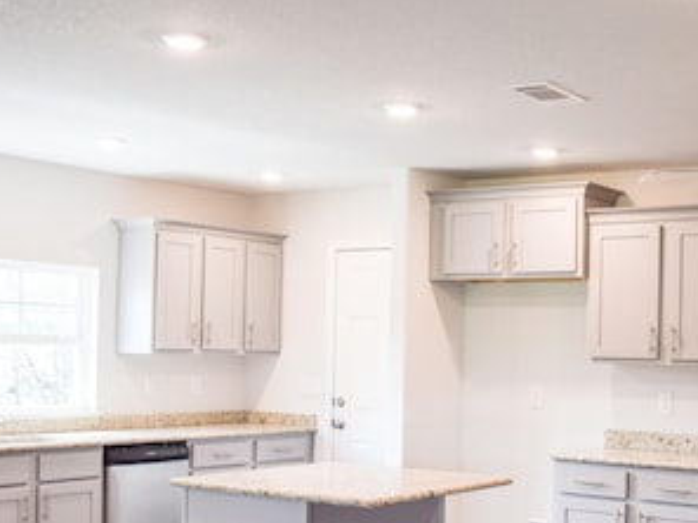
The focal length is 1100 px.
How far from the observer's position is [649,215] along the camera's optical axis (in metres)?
5.59

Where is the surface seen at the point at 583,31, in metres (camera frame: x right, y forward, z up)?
(0.74, 3.46, 0.72)

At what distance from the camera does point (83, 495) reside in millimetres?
5932

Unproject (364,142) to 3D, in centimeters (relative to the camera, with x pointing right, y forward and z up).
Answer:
(8, 551, 58)

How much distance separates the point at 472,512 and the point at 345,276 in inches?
68.5

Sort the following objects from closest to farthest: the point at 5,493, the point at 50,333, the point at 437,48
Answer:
1. the point at 437,48
2. the point at 5,493
3. the point at 50,333

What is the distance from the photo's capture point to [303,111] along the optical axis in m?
4.84

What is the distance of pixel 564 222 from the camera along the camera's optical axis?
586cm

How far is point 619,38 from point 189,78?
5.49 ft

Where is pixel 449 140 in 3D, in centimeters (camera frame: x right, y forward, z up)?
(49, 540, 59)

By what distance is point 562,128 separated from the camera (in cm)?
499

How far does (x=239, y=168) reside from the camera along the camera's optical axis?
6541 millimetres

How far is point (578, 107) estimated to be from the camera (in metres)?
4.54

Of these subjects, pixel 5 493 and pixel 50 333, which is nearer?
pixel 5 493

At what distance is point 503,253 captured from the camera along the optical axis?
19.9ft

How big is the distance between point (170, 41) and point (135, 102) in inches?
41.2

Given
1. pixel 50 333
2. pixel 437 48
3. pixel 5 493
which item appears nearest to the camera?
pixel 437 48

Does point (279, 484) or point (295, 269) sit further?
point (295, 269)

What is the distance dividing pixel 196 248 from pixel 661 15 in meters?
4.18

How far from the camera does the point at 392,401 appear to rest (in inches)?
244

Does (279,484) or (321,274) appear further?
(321,274)

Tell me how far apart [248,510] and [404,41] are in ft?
5.77

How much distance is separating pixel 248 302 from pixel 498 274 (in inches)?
73.4
